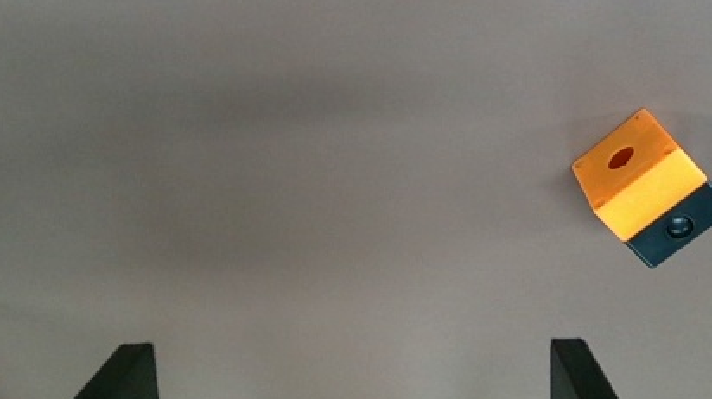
Question: Compute the distance between the fingertips and the orange cube at (645,183). In m, please.
Answer: 0.325 metres

